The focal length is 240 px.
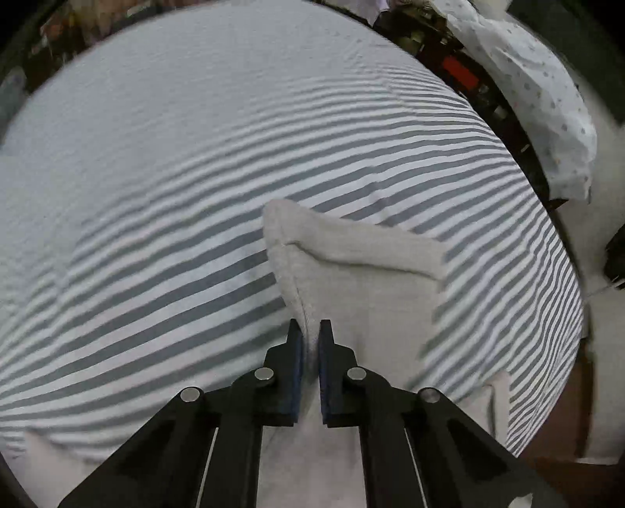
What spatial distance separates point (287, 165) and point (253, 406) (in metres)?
0.170

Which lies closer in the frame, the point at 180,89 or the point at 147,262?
the point at 147,262

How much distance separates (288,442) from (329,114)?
0.275 meters

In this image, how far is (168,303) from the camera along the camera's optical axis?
0.139 m

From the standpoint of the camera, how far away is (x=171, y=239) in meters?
0.152

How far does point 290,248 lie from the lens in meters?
0.151

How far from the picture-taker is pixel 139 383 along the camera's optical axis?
0.119 metres

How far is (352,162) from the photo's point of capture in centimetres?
19.0

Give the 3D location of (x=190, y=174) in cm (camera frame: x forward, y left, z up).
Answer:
(16.9, 9.8, 7.2)

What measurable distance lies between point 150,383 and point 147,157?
19.2 centimetres

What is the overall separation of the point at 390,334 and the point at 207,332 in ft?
0.380

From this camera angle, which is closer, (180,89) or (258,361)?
(258,361)

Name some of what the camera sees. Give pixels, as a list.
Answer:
- white dotted cloth (547, 98)

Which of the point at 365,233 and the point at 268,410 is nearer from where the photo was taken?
the point at 268,410

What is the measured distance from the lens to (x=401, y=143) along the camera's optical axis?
208 mm

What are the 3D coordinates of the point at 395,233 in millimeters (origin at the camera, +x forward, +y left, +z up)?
(161, -60, 21)

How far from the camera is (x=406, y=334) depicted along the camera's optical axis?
143 millimetres

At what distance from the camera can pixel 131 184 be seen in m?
0.161
